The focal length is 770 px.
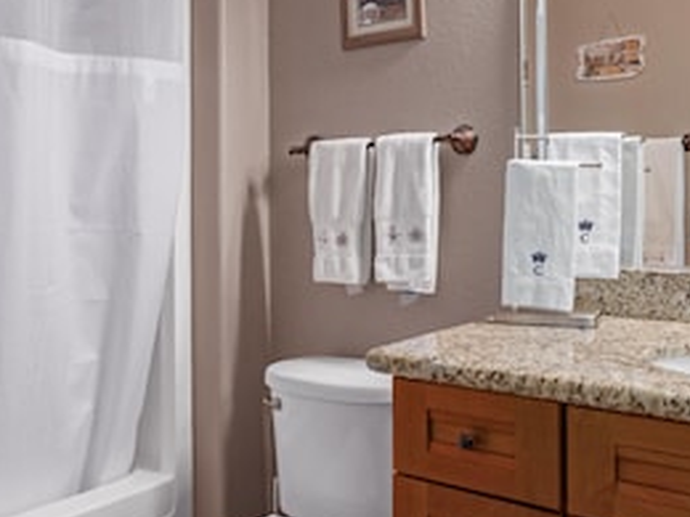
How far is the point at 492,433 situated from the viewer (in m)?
1.13

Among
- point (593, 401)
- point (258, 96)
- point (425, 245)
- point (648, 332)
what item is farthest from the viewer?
point (258, 96)

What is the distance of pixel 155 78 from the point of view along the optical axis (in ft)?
6.26

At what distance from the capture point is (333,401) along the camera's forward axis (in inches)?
67.2

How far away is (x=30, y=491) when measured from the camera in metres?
1.84

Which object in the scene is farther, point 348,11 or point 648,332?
point 348,11

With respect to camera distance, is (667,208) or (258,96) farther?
(258,96)

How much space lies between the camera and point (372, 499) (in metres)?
1.68

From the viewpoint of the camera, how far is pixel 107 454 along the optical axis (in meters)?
1.99

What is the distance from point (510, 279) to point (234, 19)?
3.45ft

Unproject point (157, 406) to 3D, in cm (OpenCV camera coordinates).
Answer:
(-48, 38, 208)

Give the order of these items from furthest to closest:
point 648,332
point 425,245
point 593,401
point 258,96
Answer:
point 258,96 → point 425,245 → point 648,332 → point 593,401

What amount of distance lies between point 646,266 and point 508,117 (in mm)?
443

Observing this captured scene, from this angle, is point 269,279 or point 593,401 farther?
point 269,279

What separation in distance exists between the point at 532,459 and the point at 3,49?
1.37m

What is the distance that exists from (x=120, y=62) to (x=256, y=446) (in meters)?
1.07

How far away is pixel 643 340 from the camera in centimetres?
134

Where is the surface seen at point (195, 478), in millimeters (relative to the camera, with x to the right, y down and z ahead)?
(-392, 578, 2120)

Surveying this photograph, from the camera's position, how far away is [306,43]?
2047mm

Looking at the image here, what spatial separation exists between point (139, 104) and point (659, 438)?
55.7 inches

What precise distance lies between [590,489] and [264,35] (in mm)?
1529

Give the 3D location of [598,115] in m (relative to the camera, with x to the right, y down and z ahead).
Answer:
(0.53, -0.30, 1.56)

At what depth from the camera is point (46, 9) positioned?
174 cm
